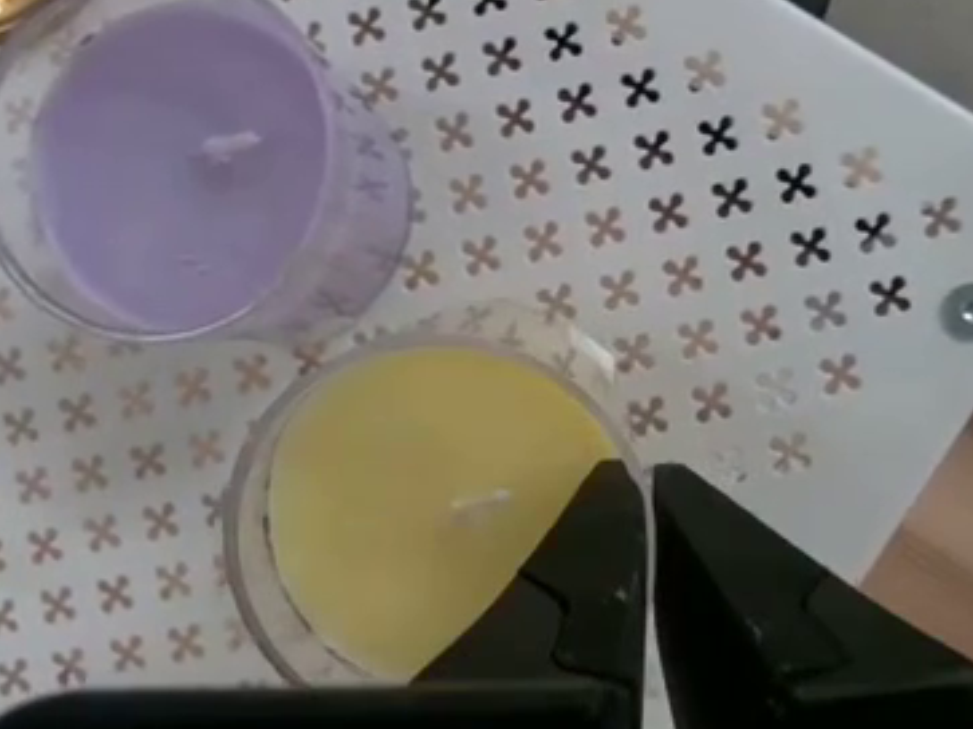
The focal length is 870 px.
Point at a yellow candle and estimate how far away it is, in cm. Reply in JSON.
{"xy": [440, 448], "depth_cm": 11.0}
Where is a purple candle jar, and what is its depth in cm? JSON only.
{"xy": [197, 194], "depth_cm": 12.4}
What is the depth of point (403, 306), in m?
0.155
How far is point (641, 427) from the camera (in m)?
0.152
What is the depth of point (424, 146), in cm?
15.6
